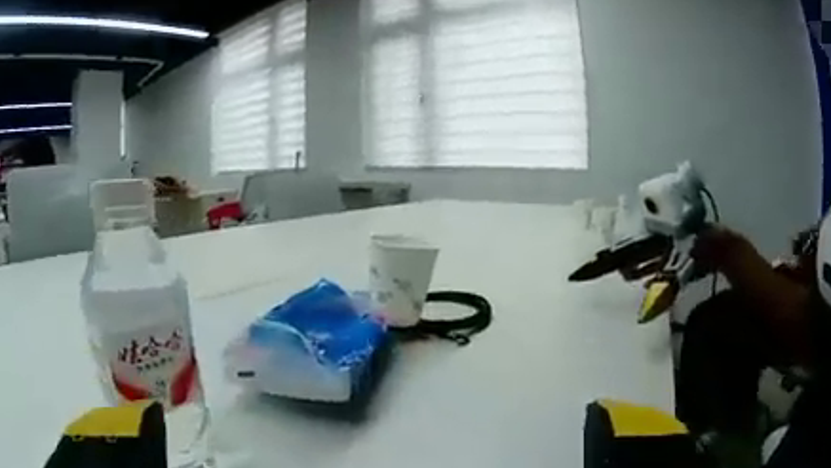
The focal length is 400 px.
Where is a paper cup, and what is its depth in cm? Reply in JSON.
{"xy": [402, 261], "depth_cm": 38.8}
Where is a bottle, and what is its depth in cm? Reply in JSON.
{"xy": [135, 297], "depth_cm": 15.5}
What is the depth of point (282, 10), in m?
3.569
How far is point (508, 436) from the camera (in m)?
0.245
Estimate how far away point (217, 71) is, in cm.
429.6
